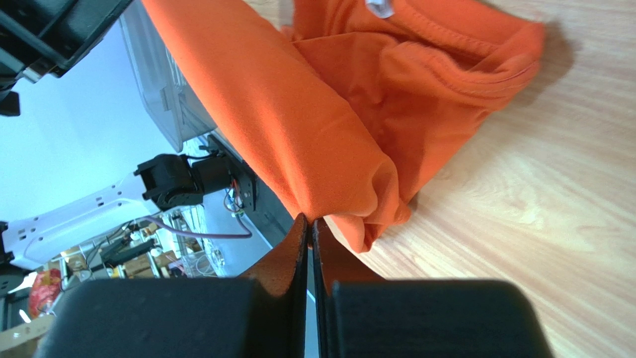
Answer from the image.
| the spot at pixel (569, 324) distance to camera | 19 cm |
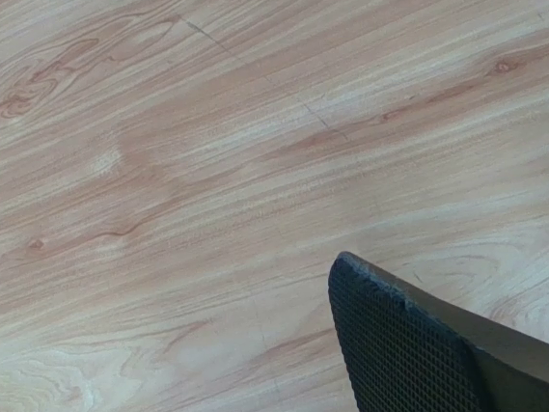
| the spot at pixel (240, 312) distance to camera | 31 cm |
